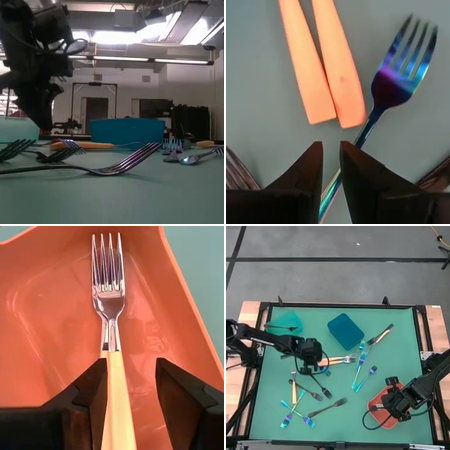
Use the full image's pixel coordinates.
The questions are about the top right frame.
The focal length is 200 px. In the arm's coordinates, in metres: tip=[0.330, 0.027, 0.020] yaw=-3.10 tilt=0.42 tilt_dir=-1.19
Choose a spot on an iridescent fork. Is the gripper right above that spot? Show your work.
Iridescent fork: pixel (403, 62)
Going straight down, the gripper lands at: (332, 143)
Offset right in the picture ≈ 0.046 m
Offset up in the picture ≈ 0.053 m
Picture right, in the arm's axes = (cos(yaw), sin(yaw)) = (cos(-3.10), sin(-3.10)) = (-0.999, -0.042)
Picture up, in the arm's axes = (-sin(yaw), cos(yaw)) = (0.042, -0.999)
Move = offset right × picture right + offset up × picture up = 0.046 × (-0.999, -0.042) + 0.053 × (0.042, -0.999) = (-0.044, -0.055) m
New position = tip + move = (0.330, 0.027) + (-0.044, -0.055) = (0.286, -0.028) m
Length of the move = √((-0.044)² + (-0.055)²) = 0.070 m
Lined up (within 0.02 m)? 0.070 ≥ 0.02, so no
